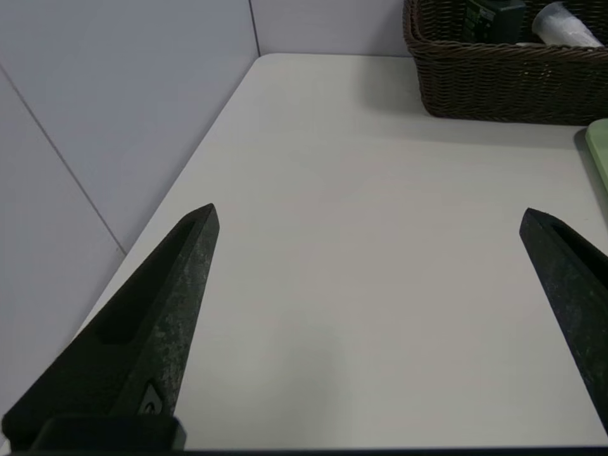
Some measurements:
Q: which one closer to camera, pixel (364, 130) or pixel (310, 288)?
A: pixel (310, 288)
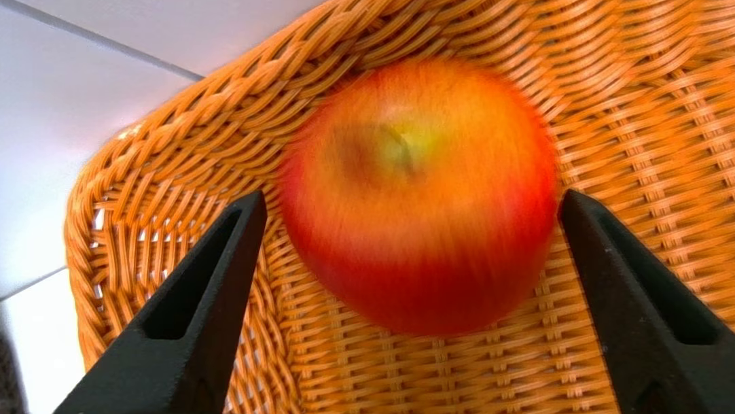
Q: which one closer to camera, pixel (547, 12) or pixel (646, 125)?
A: pixel (547, 12)
